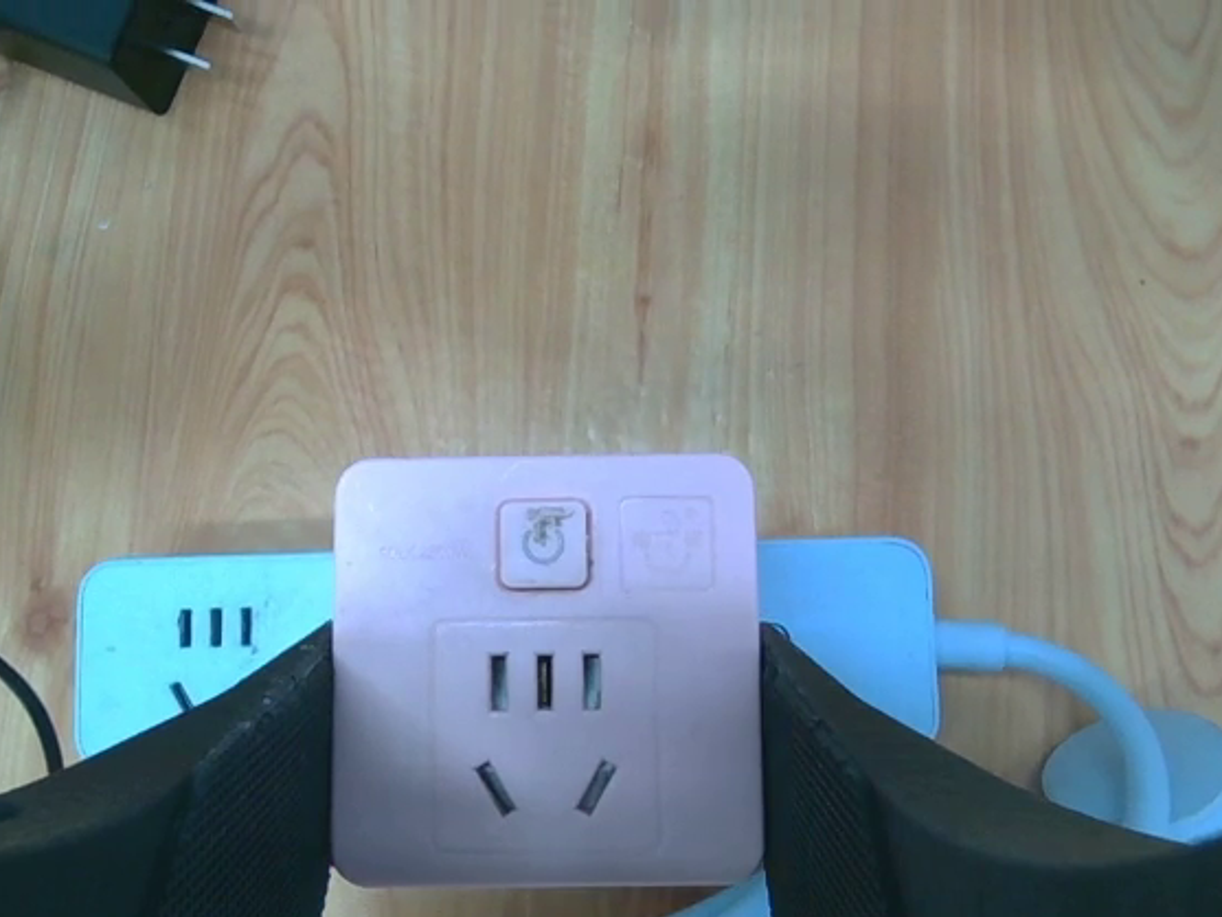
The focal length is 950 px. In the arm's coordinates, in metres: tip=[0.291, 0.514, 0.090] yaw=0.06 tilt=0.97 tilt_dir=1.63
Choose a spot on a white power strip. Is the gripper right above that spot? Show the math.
White power strip: at (189, 619)
Spot straight below the gripper: (552, 645)
Offset right in the picture: about -0.076 m
Offset up in the picture: about 0.003 m
Picture right, in the arm's axes = (cos(yaw), sin(yaw)) = (cos(0.06), sin(0.06)) = (0.998, 0.060)
Picture up, in the arm's axes = (-sin(yaw), cos(yaw)) = (-0.060, 0.998)
Move = offset right * picture right + offset up * picture up = -0.076 * (0.998, 0.060) + 0.003 * (-0.060, 0.998) = (-0.076, -0.002) m
Goal = tip + move = (0.291, 0.514) + (-0.076, -0.002) = (0.215, 0.512) m
Length of the move = sqrt((-0.076)^2 + (-0.002)^2) = 0.076 m
Lined up (within 0.02 m)? 0.076 >= 0.02, so no
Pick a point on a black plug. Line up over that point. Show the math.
Black plug: at (117, 44)
Spot straight below the gripper: (552, 645)
Offset right in the picture: about -0.098 m
Offset up in the picture: about 0.127 m
Picture right, in the arm's axes = (cos(yaw), sin(yaw)) = (cos(0.06), sin(0.06)) = (0.998, 0.060)
Picture up, in the arm's axes = (-sin(yaw), cos(yaw)) = (-0.060, 0.998)
Move = offset right * picture right + offset up * picture up = -0.098 * (0.998, 0.060) + 0.127 * (-0.060, 0.998) = (-0.105, 0.121) m
Goal = tip + move = (0.291, 0.514) + (-0.105, 0.121) = (0.186, 0.635) m
Length of the move = sqrt((-0.105)^2 + 0.121^2) = 0.160 m
Already lined up (within 0.02 m)? 0.160 >= 0.02, so no
